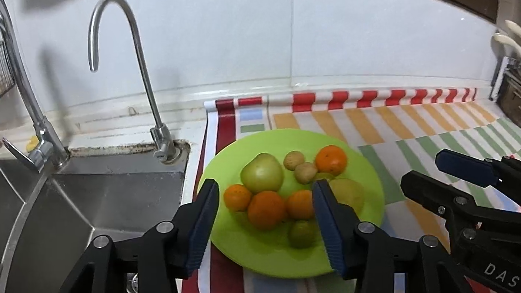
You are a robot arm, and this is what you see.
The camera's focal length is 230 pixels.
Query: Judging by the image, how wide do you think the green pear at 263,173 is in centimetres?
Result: 5
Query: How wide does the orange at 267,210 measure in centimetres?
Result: 4
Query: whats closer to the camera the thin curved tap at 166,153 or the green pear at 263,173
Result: green pear
